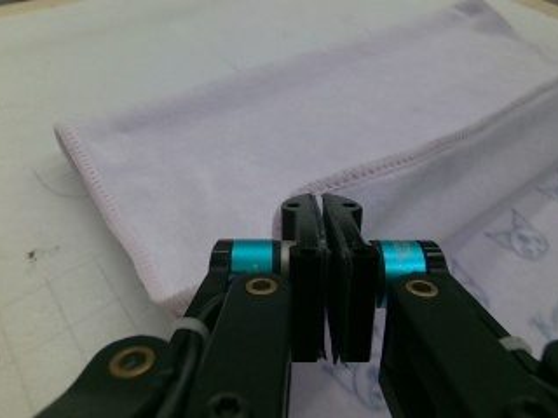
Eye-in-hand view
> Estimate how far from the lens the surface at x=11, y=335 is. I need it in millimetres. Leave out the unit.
141
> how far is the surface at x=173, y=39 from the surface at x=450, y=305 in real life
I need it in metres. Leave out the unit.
0.298
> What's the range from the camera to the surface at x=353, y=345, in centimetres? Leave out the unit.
8.0
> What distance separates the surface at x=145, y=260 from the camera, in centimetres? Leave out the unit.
15.5
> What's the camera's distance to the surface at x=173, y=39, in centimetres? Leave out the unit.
29.7
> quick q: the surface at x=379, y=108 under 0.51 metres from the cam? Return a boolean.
True
